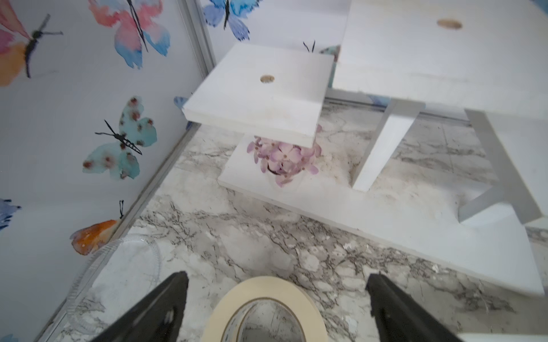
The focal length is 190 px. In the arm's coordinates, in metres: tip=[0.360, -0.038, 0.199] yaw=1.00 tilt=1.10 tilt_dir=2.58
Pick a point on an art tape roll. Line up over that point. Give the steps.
Art tape roll: at (259, 289)
Spot straight below the gripper: (277, 303)
Gap right in the image ≈ -0.018 m
Gap up in the image ≈ 0.012 m
Image right, in the arm's axes = (cos(yaw), sin(yaw)) = (cos(1.00), sin(1.00)) = (0.540, 0.841)
Image up, in the arm's axes = (-sin(yaw), cos(yaw)) = (-0.841, 0.540)
Move = gap right × image right + gap up × image up = -0.018 × (0.540, 0.841) + 0.012 × (-0.841, 0.540) = (-0.020, -0.009) m
Goal = tip + move = (0.360, -0.038) + (-0.020, -0.009) = (0.340, -0.047) m
Distance to move = √((-0.020)² + (-0.009)²) = 0.022 m
Already lined up (within 0.02 m)? 0.022 ≥ 0.02, so no
